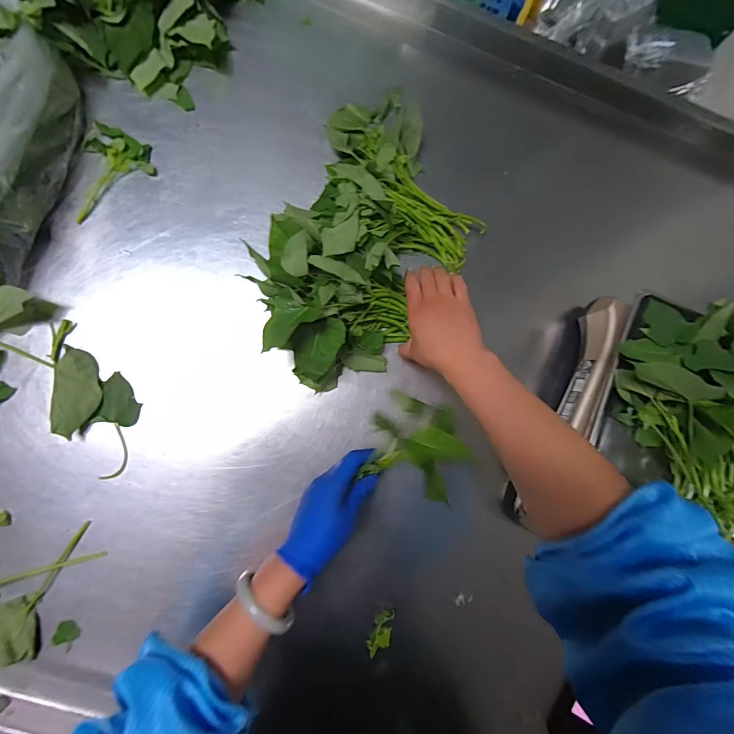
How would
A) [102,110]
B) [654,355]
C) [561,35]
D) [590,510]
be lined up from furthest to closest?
1. [561,35]
2. [102,110]
3. [654,355]
4. [590,510]

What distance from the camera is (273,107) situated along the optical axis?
0.539 m

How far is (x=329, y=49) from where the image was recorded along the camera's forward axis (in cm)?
55.1

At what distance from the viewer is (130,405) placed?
488 mm

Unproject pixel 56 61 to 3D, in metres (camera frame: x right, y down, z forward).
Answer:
(-0.388, -0.381, 0.460)

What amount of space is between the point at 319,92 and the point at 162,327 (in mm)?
416

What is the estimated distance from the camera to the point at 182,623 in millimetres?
473

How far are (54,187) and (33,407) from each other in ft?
0.942

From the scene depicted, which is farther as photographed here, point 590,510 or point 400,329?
point 400,329

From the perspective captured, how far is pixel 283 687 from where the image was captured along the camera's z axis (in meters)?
0.479

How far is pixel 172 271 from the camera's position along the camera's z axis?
510 millimetres

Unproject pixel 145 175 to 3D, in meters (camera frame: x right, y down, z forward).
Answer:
(-0.305, -0.264, 0.508)

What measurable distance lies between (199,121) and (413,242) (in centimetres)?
34.7

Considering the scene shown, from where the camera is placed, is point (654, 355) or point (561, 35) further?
point (561, 35)

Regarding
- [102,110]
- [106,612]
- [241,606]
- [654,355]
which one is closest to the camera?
[241,606]

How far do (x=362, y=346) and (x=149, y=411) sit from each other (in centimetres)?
29.9

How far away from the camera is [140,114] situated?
0.511 metres

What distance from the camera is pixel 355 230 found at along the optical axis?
1.514 feet

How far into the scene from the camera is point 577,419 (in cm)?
47.8

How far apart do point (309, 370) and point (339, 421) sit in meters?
0.096

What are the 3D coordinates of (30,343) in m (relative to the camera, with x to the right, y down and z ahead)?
(-0.440, -0.030, 0.483)

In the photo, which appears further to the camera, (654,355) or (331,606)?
(331,606)

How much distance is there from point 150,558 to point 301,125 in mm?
633
